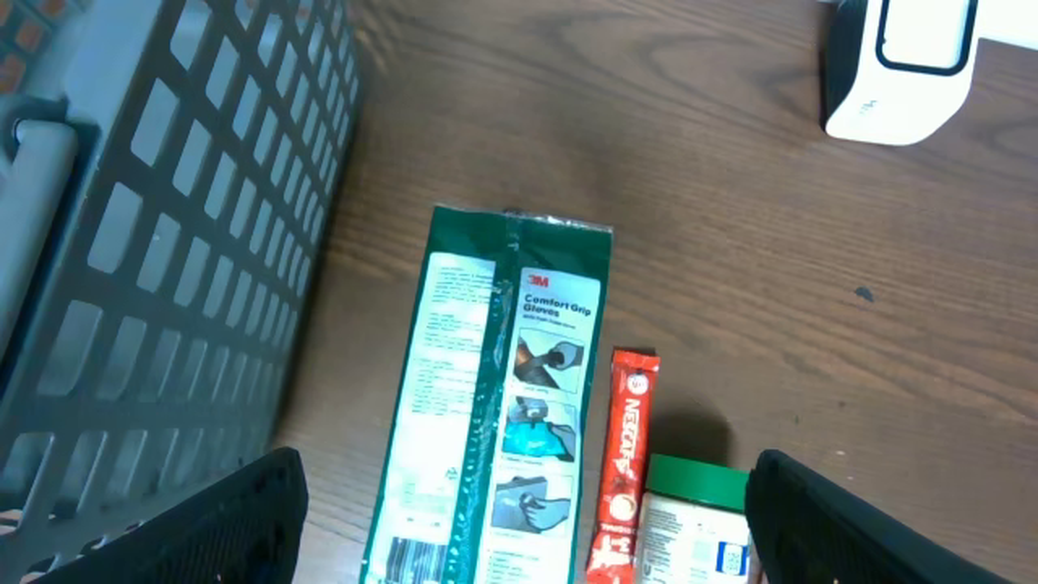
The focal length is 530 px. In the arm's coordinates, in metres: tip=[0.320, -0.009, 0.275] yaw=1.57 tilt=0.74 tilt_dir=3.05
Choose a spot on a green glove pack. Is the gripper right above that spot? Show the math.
Green glove pack: pixel (477, 505)
Where the gripper would land: (488, 453)
Error right in the image ≈ -0.007 m
Error up in the image ≈ -0.032 m
Image right, in the arm's axes = (cos(yaw), sin(yaw)) = (cos(1.57), sin(1.57)) = (0.001, 1.000)
Image up, in the arm's axes = (-sin(yaw), cos(yaw)) = (-1.000, 0.001)
Move = error right * image right + error up * image up = -0.007 * (0.001, 1.000) + (-0.032) * (-1.000, 0.001) = (0.032, -0.007) m
New position = tip + move = (0.320, -0.009) + (0.032, -0.007) = (0.352, -0.016) m
Length of the move = sqrt(0.032^2 + (-0.007)^2) = 0.033 m
Lined up (within 0.02 m)? 0.033 >= 0.02, so no
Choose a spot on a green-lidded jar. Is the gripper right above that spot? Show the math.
Green-lidded jar: pixel (693, 529)
Where the gripper would land: (488, 453)
Error right in the image ≈ 0.117 m
Error up in the image ≈ -0.041 m
Image right, in the arm's axes = (cos(yaw), sin(yaw)) = (cos(1.57), sin(1.57)) = (0.001, 1.000)
Image up, in the arm's axes = (-sin(yaw), cos(yaw)) = (-1.000, 0.001)
Move = error right * image right + error up * image up = 0.117 * (0.001, 1.000) + (-0.041) * (-1.000, 0.001) = (0.041, 0.117) m
New position = tip + move = (0.320, -0.009) + (0.041, 0.117) = (0.361, 0.108) m
Length of the move = sqrt(0.041^2 + 0.117^2) = 0.124 m
Lined up (within 0.02 m)? 0.124 >= 0.02, so no
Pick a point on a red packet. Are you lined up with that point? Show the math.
Red packet: pixel (636, 365)
Where the gripper would land: (488, 453)
Error right in the image ≈ 0.105 m
Error up in the image ≈ 0.061 m
Image right, in the arm's axes = (cos(yaw), sin(yaw)) = (cos(1.57), sin(1.57)) = (0.001, 1.000)
Image up, in the arm's axes = (-sin(yaw), cos(yaw)) = (-1.000, 0.001)
Move = error right * image right + error up * image up = 0.105 * (0.001, 1.000) + 0.061 * (-1.000, 0.001) = (-0.061, 0.105) m
New position = tip + move = (0.320, -0.009) + (-0.061, 0.105) = (0.259, 0.096) m
Length of the move = sqrt((-0.061)^2 + 0.105^2) = 0.121 m
Lined up (within 0.02 m)? 0.121 >= 0.02, so no
